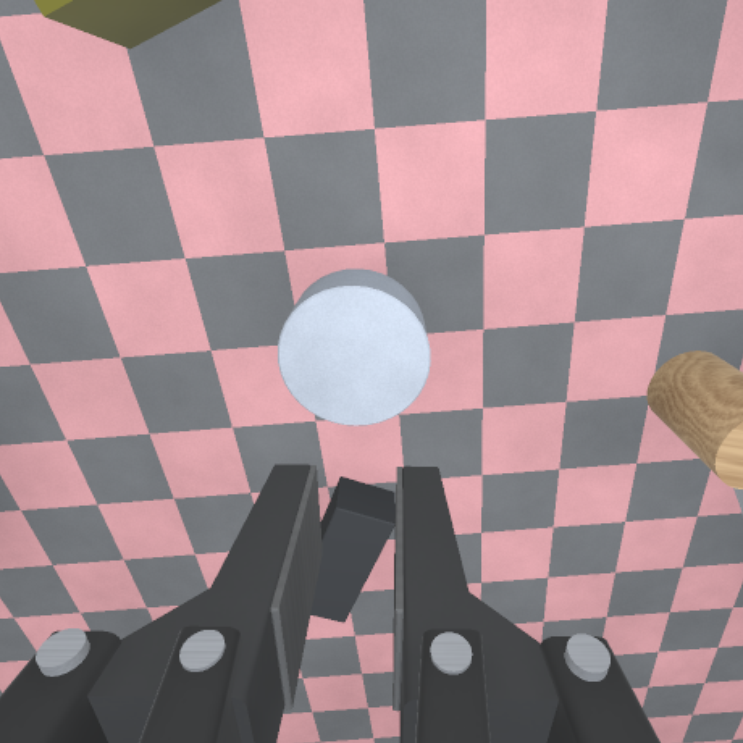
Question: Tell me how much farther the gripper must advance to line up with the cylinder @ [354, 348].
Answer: 81 millimetres

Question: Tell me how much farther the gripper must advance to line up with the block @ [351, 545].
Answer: 85 millimetres

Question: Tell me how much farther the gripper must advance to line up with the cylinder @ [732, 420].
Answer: 65 millimetres

